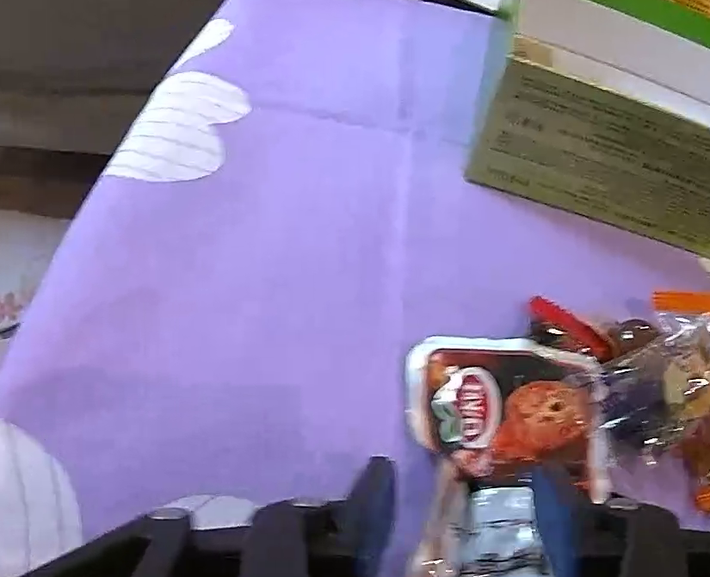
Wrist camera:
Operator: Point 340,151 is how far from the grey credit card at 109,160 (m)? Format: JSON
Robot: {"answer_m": null}
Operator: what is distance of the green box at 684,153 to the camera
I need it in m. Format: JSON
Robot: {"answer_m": 0.265}
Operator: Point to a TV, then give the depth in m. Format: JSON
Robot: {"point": null, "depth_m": null}
